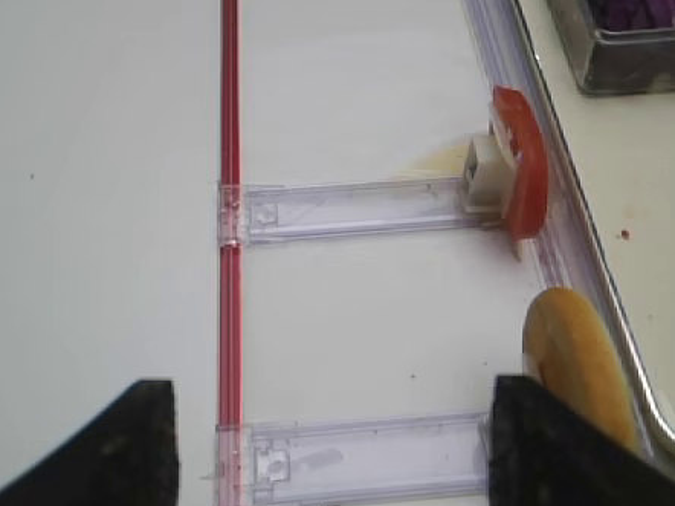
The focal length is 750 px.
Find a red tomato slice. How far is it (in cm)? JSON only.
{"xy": [527, 208], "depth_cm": 35.8}
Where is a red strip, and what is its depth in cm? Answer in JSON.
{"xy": [231, 334], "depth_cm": 37.0}
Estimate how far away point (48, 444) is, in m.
0.341
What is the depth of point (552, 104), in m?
0.422
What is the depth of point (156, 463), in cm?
10.6
